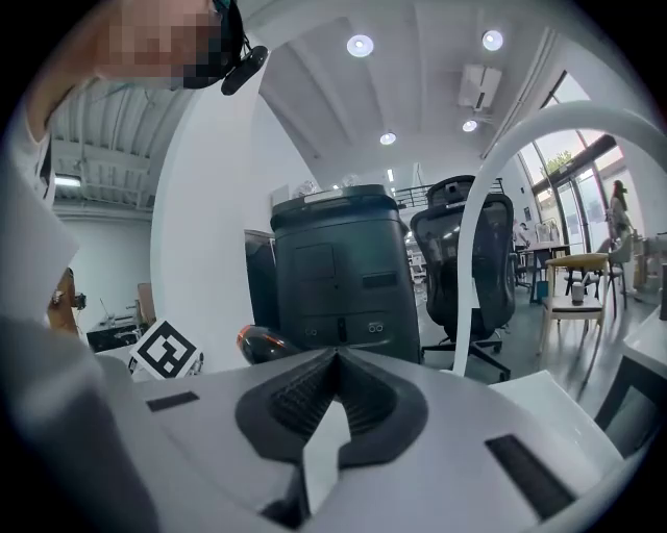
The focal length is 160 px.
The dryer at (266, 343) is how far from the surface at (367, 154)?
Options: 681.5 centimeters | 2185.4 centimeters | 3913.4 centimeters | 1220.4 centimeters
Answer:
681.5 centimeters
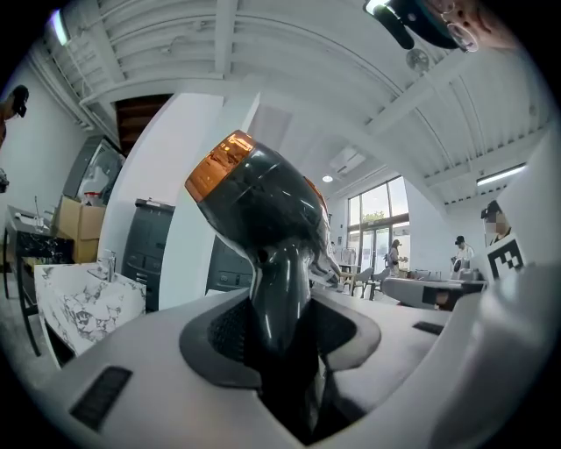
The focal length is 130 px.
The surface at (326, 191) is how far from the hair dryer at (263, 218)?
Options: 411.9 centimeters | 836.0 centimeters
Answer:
836.0 centimeters
